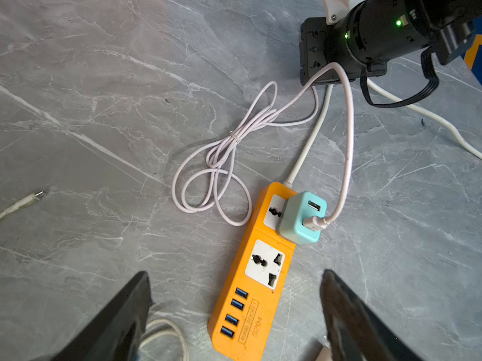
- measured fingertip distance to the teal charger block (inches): 5.2
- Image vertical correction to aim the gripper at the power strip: down
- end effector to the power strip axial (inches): 2.3
